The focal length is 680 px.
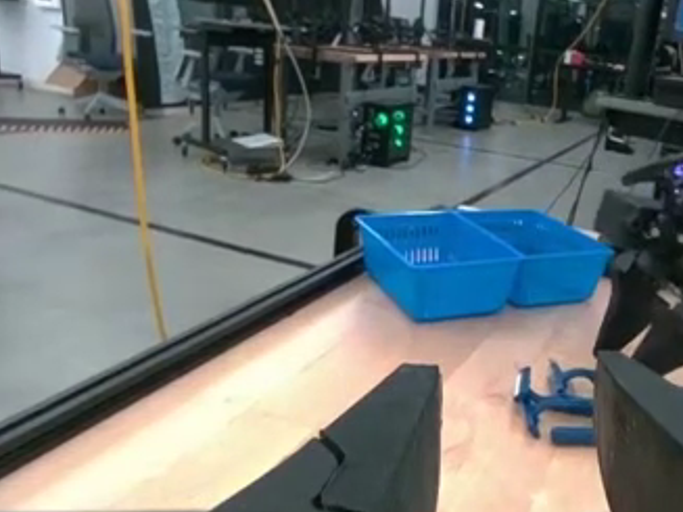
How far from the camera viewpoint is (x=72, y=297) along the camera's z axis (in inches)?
103.51

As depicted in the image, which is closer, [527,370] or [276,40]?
[527,370]

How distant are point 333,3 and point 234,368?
403.4cm

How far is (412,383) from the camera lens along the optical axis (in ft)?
0.300

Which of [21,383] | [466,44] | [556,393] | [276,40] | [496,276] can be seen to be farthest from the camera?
[466,44]

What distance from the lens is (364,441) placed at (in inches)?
2.91

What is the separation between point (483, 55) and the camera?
4.779 meters

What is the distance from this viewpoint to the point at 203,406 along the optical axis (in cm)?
45.3

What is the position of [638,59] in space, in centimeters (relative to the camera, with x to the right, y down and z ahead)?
(50.4, -33.5, 108.5)

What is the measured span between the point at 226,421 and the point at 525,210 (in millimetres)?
442

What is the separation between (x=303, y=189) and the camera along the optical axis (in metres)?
4.054

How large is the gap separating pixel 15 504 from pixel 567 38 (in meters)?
4.978

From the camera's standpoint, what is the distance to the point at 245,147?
4331 mm

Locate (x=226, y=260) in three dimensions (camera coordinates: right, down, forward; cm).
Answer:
(-47.3, 1.8, 300.4)

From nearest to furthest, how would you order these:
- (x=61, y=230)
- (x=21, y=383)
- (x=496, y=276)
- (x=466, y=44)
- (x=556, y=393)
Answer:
1. (x=556, y=393)
2. (x=496, y=276)
3. (x=21, y=383)
4. (x=61, y=230)
5. (x=466, y=44)

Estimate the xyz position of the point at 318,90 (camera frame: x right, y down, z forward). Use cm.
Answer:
(-13.9, -113.7, 475.5)

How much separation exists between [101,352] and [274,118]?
8.848 ft

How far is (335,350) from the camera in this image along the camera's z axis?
1.755 ft

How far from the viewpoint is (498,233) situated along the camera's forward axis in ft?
2.439

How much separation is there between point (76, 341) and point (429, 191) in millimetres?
2334

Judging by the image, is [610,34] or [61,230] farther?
[610,34]

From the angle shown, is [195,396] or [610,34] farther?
[610,34]

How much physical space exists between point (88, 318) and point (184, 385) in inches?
84.39
